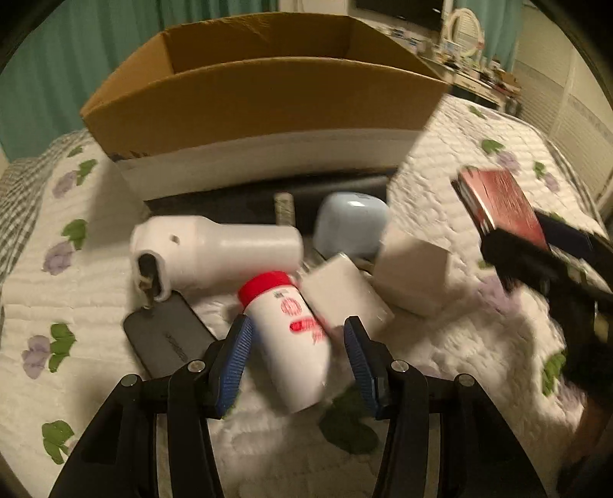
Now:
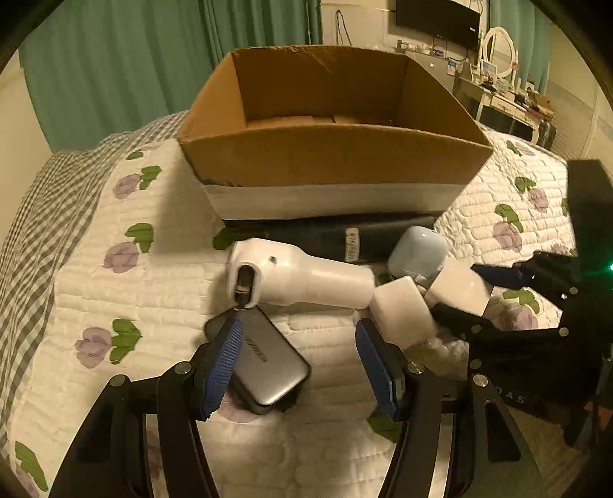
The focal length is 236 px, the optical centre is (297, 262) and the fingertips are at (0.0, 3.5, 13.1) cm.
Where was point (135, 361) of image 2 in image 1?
[70, 367]
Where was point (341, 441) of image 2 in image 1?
[290, 452]
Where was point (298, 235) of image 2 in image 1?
[221, 208]
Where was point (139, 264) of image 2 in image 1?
[72, 263]
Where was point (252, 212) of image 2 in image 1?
[170, 187]
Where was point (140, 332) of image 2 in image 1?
[74, 335]
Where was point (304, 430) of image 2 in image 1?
[247, 440]
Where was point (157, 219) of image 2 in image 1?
[89, 213]
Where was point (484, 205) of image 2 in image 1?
[447, 167]
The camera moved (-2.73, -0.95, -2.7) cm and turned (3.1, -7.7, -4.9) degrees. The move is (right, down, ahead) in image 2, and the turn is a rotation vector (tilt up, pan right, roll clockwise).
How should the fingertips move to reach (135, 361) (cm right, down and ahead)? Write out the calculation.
Match in image 1: (70, 367)
Lens distortion: too large to triangulate
Depth ~ 13.8 cm
Right of the camera ~ -12.5 cm
Down from the camera ~ 7.6 cm
From the fingertips = (right, down, depth) - fingertips = (-12.5, 7.6, 13.8) - (0.0, 3.5, 13.1) = (-12.5, 4.1, 0.7) cm
Between the fingers? no
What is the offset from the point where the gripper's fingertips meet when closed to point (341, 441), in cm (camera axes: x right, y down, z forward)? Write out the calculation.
Match in image 1: (290, 452)
Lens distortion: too large to triangulate
Depth ~ 11.4 cm
Right of the camera ~ 2.7 cm
Down from the camera ~ 11.1 cm
From the fingertips = (right, down, depth) - fingertips = (2.7, 11.1, 11.4) - (0.0, 3.5, 13.1) = (2.7, 7.6, -1.7) cm
Between the fingers? no
